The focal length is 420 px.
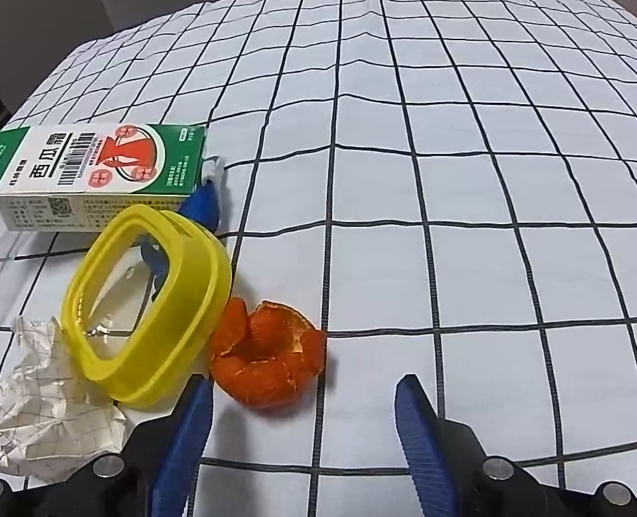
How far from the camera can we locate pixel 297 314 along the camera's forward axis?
0.13 meters

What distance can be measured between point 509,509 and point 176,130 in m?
0.20

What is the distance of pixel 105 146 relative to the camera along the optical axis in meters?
0.17

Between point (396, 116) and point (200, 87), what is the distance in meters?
0.14

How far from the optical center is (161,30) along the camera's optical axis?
375 millimetres

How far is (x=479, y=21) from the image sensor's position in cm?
28.9

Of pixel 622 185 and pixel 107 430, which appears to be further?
pixel 622 185

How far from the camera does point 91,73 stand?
35.1 centimetres

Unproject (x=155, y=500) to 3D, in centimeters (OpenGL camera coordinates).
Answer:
(-3.0, -4.5, -6.4)

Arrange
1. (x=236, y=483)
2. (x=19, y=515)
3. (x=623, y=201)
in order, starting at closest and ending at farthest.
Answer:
(x=19, y=515), (x=236, y=483), (x=623, y=201)

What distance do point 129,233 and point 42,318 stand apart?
7.2cm

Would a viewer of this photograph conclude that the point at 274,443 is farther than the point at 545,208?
No

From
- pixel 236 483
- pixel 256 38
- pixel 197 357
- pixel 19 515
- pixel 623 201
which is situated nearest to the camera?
pixel 19 515

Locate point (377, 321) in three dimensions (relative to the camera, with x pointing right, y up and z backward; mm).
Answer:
(20, -22, -142)

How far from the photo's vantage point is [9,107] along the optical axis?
0.63 metres

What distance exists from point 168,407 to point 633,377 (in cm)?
16.5

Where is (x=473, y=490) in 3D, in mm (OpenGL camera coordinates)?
(30, -44, -68)

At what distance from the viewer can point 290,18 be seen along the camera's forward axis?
1.082 ft

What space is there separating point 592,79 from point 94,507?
33.2 centimetres

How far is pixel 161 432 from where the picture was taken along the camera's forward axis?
0.275 ft

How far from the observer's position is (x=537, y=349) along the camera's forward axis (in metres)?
0.13

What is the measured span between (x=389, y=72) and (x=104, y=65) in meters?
0.29

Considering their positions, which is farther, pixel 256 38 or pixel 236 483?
pixel 256 38
